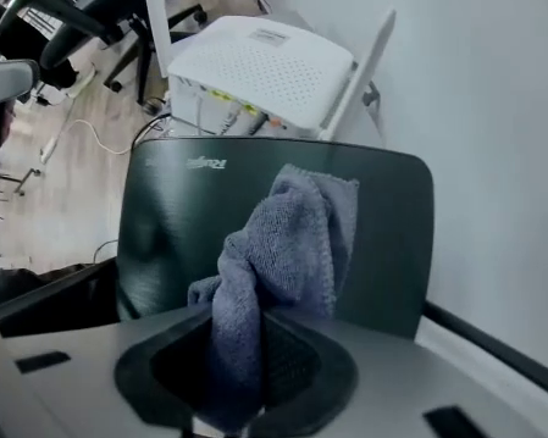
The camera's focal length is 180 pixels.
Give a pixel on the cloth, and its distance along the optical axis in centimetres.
<292, 228>, 10.9 cm
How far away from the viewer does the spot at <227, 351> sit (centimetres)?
7.5 cm.
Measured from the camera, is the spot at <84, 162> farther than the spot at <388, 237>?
Yep.
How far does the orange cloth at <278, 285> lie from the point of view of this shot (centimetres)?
This image doesn't seem to have an orange cloth in it.
